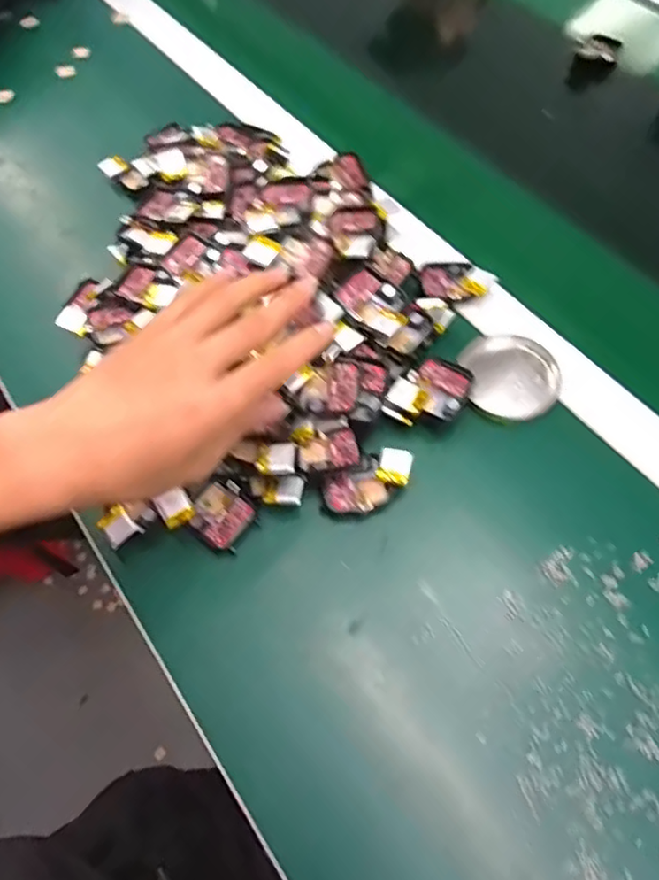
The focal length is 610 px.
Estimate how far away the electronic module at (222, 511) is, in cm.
37.3
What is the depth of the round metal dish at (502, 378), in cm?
40.8
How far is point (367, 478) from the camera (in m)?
0.368
